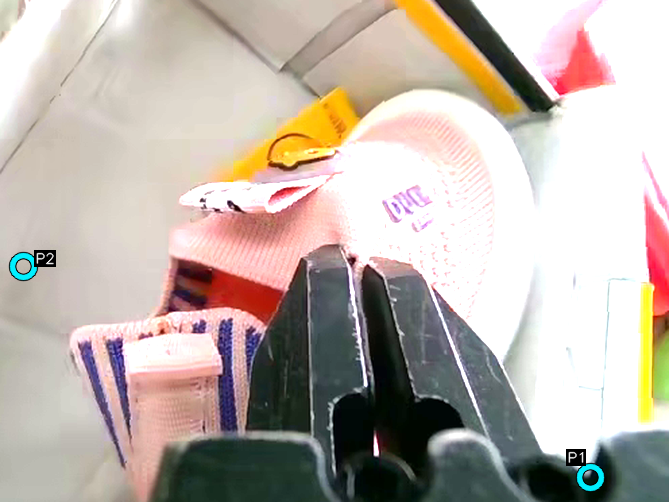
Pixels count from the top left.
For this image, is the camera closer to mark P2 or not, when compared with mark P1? no
